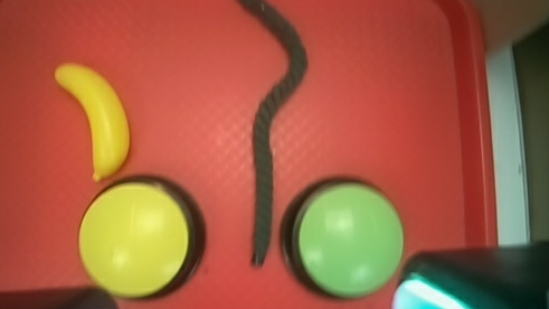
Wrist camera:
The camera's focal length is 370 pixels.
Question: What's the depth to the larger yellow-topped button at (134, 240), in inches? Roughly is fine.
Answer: Maybe 9 inches.

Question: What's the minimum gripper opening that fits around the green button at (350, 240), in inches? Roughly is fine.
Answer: 3 inches

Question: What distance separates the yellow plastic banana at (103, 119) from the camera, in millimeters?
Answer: Somewhere near 254 millimeters.

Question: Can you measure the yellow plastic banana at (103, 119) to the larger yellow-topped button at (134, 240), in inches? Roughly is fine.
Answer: It comes to 3 inches.

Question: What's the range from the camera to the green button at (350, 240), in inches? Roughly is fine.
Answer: 9 inches or so.

